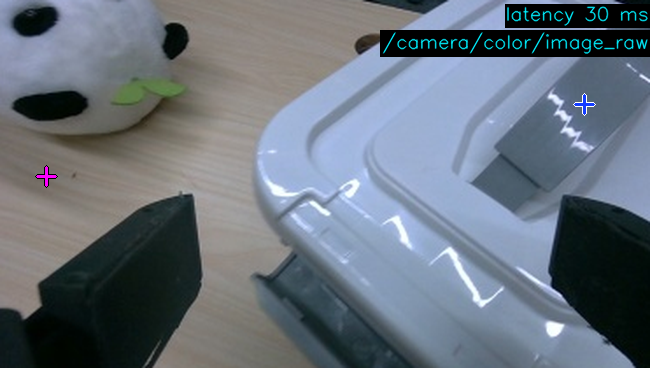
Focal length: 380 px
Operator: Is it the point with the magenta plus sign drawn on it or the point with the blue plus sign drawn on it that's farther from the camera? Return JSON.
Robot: {"result": "point with the magenta plus sign drawn on it"}
